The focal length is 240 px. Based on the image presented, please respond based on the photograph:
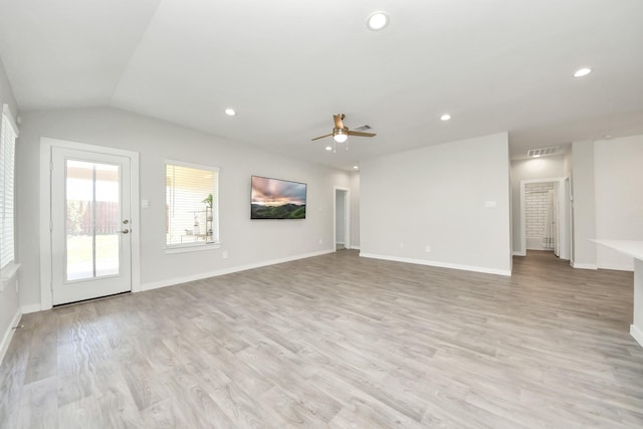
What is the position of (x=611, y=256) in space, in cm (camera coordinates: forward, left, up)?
(512, -620, -90)

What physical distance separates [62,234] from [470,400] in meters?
4.71

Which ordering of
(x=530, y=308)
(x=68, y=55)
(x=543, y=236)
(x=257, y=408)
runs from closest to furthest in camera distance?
(x=257, y=408), (x=68, y=55), (x=530, y=308), (x=543, y=236)

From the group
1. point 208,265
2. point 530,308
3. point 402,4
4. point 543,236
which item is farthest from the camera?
point 543,236

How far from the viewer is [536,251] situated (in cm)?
769

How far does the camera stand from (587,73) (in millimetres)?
2658

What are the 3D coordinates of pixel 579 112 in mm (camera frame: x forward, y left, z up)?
(3650, -3931, 1563)

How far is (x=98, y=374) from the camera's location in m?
1.80

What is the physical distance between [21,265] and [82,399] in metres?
2.49

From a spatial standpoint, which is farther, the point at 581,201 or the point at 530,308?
the point at 581,201

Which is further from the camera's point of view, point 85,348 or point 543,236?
point 543,236

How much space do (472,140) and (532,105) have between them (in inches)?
60.6

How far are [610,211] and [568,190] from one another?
4.09 ft

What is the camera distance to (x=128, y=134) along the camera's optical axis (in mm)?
3621

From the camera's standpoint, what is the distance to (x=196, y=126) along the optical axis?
4.20m

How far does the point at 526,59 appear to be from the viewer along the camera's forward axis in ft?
7.91

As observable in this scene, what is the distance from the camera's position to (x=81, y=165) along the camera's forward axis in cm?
329

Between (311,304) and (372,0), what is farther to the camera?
(311,304)

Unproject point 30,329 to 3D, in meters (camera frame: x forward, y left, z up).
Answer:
(2.50, 3.04, -1.20)

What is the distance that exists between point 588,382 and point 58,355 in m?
4.15

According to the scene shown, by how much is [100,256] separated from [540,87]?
6229 mm

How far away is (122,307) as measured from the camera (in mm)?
3076

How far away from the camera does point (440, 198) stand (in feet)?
17.8
